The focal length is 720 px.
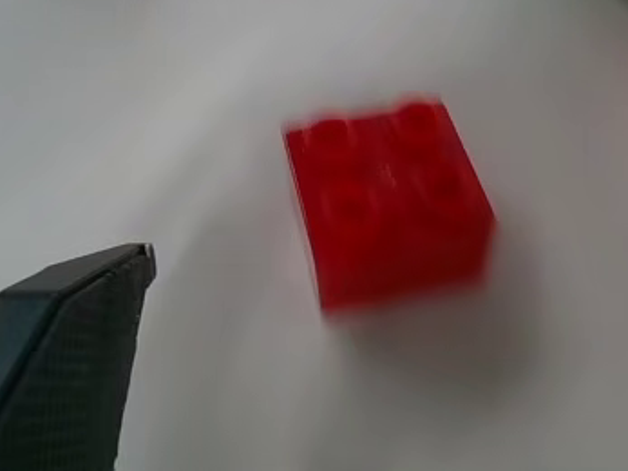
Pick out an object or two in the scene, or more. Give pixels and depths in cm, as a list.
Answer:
- lone block (390,201): 12.0 cm

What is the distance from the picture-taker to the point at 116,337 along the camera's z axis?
9.0 centimetres

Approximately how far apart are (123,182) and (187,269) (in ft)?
0.087

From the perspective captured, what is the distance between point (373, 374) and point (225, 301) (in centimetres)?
3.0

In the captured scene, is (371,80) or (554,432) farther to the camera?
(371,80)

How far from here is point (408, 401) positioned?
120 mm

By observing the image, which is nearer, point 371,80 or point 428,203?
point 428,203

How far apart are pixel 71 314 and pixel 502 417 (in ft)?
0.237

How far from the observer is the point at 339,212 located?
120mm

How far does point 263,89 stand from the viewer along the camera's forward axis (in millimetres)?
163

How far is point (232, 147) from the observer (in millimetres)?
153

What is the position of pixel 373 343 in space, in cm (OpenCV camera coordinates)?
(1.1, 1.9, 12.6)

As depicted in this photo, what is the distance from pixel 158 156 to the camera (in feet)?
0.503

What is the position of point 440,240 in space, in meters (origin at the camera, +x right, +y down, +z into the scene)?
(0.021, 0.001, 0.120)

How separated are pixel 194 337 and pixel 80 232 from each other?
34mm

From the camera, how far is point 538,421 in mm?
115

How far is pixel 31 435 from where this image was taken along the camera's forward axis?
0.068 m
